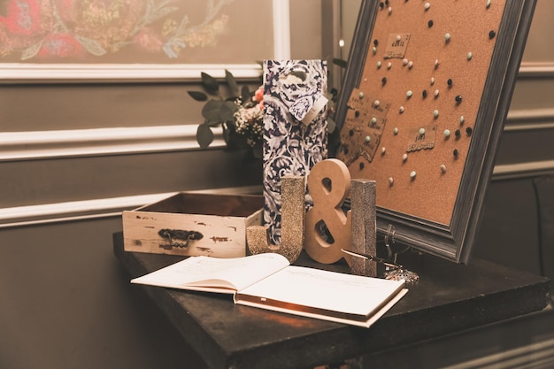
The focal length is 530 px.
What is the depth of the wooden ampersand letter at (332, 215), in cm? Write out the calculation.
Opposite edges: (328, 159), (327, 264)
Physical span ~ 21.6 cm
Apparent span = sqrt((328 - 327)**2 + (264 - 159)**2) = 105 px
Depth = focal length * physical span / apparent span = 530 * 21.6 / 105 = 109.0 cm
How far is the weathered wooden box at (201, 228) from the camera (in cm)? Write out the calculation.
Opposite edges: (121, 219), (261, 224)
Physical span ~ 32.0 cm
Apparent span = sqrt((261 - 121)**2 + (224 - 219)**2) = 140 px
Depth = focal length * physical span / apparent span = 530 * 32.0 / 140 = 121.1 cm
